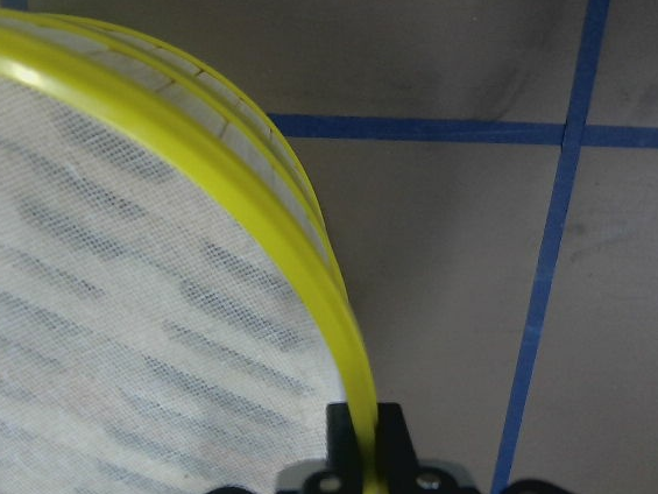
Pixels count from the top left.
Checking: how far is the point at x=445, y=132 from my camera right now? No need to be exact. Spell it out.
Two hundred forty-five millimetres.
For this image, determine the depth of the point at x=315, y=346. No need to be exact. Spell it out.
One hundred sixty-seven millimetres.
please estimate depth for the point at x=242, y=408
No need to be exact. Spell it out.
One hundred seventy-nine millimetres.
